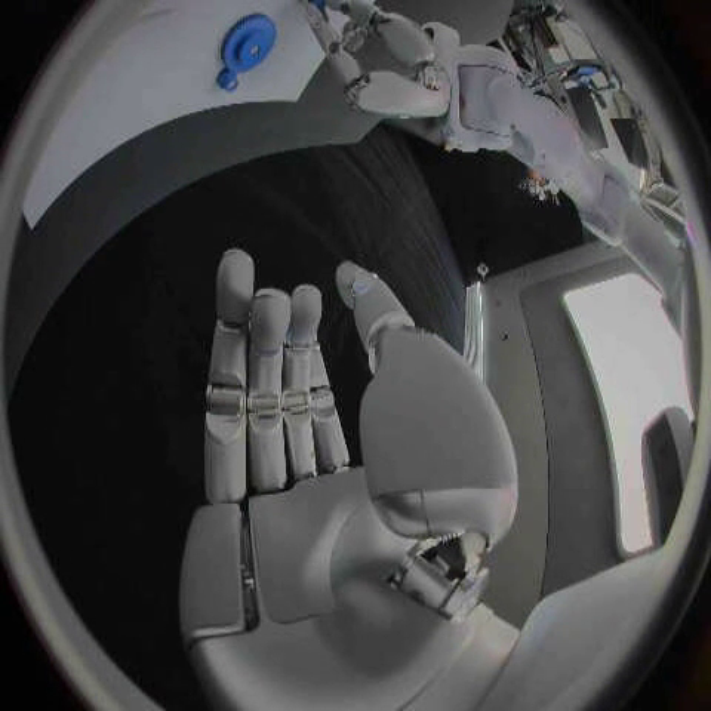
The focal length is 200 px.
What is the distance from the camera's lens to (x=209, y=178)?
23.7 centimetres

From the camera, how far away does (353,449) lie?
0.675m
